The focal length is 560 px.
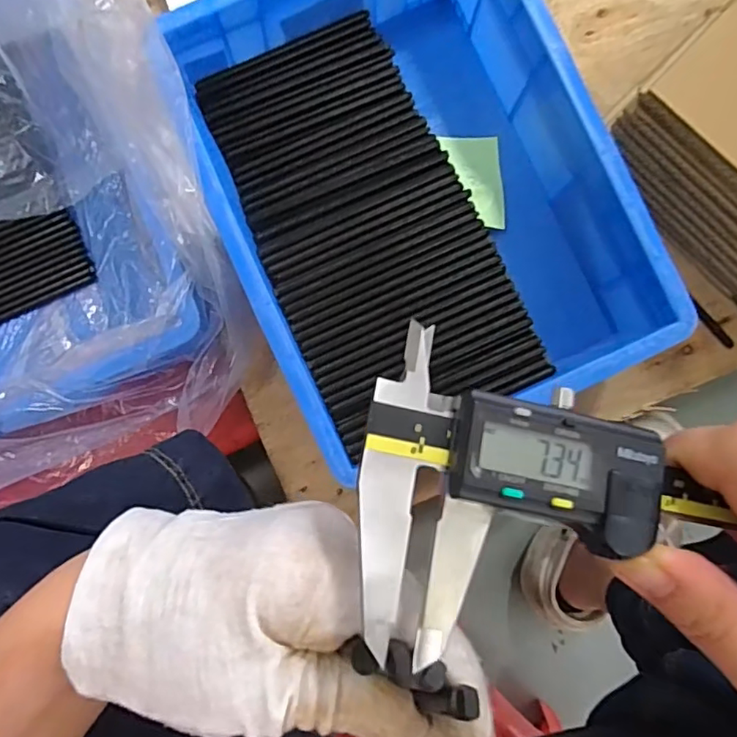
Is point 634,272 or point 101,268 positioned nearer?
point 634,272

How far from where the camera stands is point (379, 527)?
5.43 inches

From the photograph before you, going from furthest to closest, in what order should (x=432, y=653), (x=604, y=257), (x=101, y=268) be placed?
(x=101, y=268) > (x=604, y=257) > (x=432, y=653)

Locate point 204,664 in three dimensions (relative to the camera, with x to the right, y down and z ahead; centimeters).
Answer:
(-4.3, 7.7, 14.3)

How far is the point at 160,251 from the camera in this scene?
1.504ft

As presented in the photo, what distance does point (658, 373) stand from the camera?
0.545m

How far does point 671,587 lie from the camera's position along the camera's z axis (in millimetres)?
148

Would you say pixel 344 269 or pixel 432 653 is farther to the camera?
pixel 344 269

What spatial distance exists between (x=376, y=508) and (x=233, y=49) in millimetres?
491

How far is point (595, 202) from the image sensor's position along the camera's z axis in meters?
0.474

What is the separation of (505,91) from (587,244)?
167 millimetres

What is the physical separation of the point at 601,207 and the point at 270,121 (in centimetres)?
30.3

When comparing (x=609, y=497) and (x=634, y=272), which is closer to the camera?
(x=609, y=497)

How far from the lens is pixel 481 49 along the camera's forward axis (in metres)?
0.540

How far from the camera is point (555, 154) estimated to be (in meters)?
0.499

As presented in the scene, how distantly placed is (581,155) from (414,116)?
149mm

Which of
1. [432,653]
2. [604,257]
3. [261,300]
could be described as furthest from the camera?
[604,257]

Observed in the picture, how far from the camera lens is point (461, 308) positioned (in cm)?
44.9

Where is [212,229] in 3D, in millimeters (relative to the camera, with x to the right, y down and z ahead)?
(-124, -110, 433)

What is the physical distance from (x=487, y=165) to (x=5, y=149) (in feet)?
1.435

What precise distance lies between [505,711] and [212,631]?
46.7cm

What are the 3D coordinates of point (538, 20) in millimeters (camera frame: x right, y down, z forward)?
(135, -278, 448)

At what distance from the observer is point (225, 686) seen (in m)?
0.142
